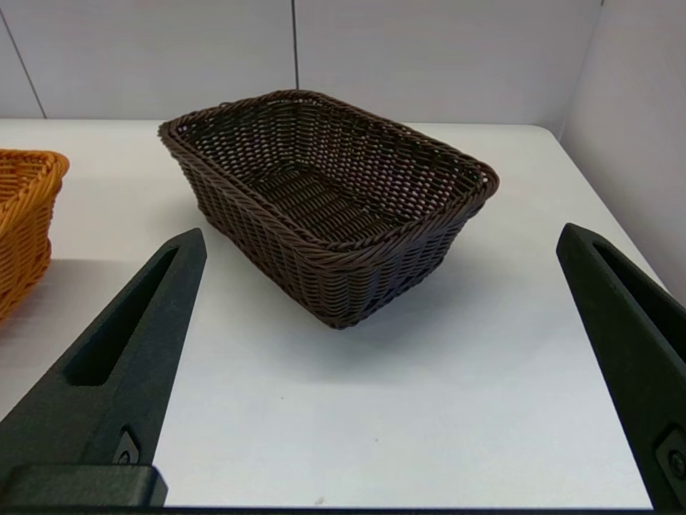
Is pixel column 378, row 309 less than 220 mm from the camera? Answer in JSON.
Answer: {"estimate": false}
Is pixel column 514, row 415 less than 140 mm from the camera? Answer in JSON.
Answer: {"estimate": false}
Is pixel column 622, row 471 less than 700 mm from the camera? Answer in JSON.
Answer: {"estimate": true}
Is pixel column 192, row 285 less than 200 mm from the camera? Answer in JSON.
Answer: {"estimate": true}
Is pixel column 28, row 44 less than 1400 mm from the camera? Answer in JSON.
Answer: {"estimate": true}
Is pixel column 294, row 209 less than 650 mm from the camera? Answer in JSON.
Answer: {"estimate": true}
